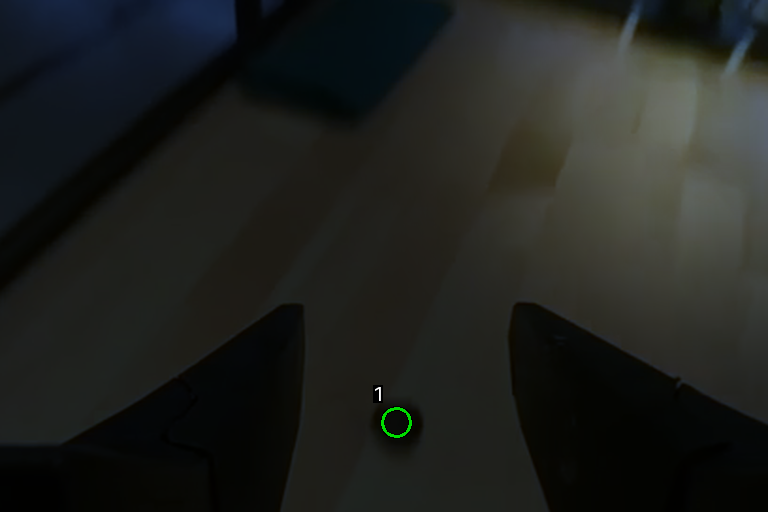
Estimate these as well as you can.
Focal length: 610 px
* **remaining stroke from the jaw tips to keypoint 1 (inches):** 7
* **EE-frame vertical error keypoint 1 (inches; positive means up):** -6
